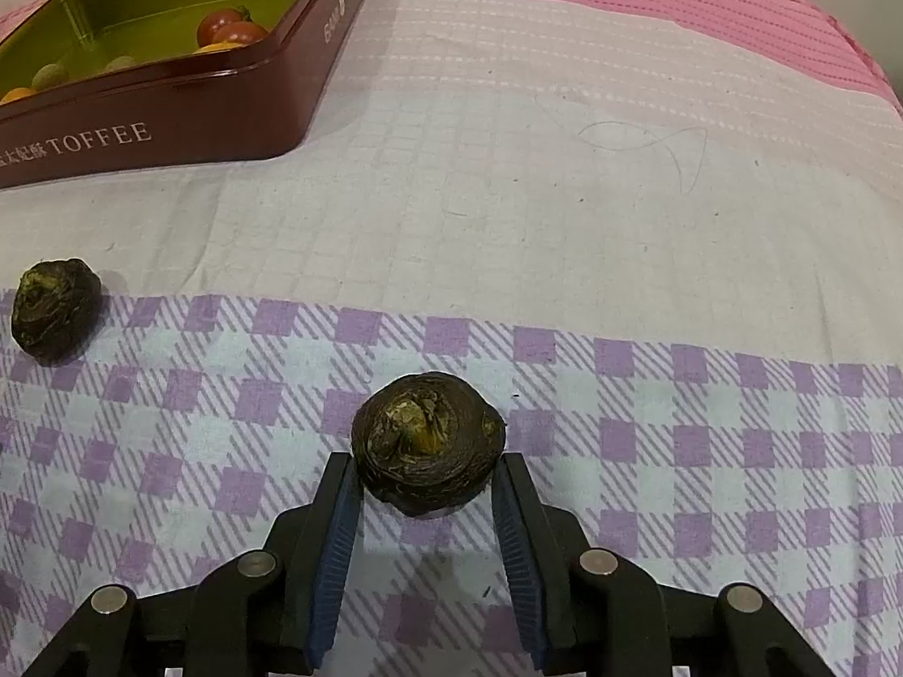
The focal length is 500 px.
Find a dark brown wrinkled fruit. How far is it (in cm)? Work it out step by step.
Location: (425, 437)
Opposite edges: (374, 495), (475, 391)
Size in pixels = √((475 - 374)² + (495 - 391)²) = 145 px
True size ≈ 3.5 cm
Depth = focal length · true size / size in pixels = 500 · 3.5 / 145 = 12.1 cm
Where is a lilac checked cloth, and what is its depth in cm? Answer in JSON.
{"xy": [226, 437], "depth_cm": 13.3}
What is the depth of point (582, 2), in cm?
26.0
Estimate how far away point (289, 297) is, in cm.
15.5
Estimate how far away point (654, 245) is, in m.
0.17
